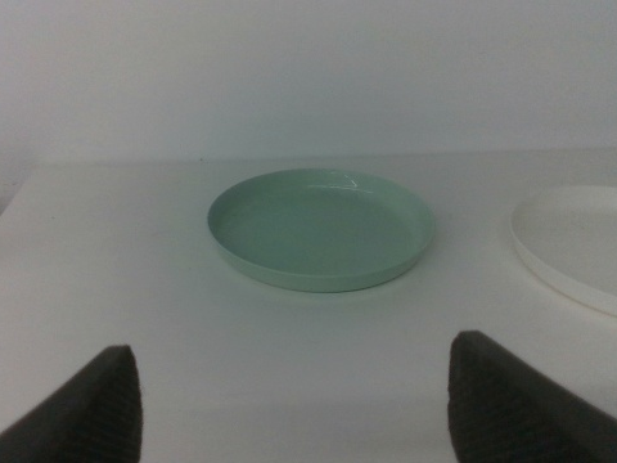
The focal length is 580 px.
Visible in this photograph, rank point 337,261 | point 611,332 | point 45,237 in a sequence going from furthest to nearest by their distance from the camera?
point 45,237, point 337,261, point 611,332

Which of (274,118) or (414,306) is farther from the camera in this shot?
(274,118)

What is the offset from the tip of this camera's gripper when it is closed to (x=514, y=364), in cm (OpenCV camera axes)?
(3.6, -0.7, -1.8)

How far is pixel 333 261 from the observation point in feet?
1.459

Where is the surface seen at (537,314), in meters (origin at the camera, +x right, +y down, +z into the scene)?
(0.152, 0.055, 0.392)

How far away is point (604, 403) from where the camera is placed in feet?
1.056

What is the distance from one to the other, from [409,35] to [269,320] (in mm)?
348

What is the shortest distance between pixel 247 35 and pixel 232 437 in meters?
0.405

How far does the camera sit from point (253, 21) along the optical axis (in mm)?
565

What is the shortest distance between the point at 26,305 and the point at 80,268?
2.07 inches

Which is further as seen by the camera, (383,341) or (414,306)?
(414,306)

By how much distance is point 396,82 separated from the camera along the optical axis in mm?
607

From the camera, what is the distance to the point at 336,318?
38.6 cm

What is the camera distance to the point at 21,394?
32.1cm

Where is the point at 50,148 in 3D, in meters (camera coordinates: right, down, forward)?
(-0.271, -0.087, 0.605)

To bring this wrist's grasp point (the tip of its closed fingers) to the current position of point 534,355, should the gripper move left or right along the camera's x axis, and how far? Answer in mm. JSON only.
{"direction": "right", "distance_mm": 136}

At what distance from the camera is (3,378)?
1.087 feet

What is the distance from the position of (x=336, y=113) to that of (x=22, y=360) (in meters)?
0.394

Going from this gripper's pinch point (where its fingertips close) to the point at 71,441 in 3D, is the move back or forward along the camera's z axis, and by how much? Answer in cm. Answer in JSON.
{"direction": "back", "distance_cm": 3.7}

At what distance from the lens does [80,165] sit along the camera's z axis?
617 mm

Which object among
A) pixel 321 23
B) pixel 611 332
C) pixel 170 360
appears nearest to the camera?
pixel 170 360

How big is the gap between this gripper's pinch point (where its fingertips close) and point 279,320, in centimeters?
26.6

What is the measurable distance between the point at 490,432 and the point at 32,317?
35.5 centimetres

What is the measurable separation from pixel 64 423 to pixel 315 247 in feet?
1.259

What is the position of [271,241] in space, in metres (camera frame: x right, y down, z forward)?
(-0.030, 0.008, 0.472)

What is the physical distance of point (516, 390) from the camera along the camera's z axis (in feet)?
0.302

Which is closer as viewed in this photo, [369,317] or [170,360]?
[170,360]
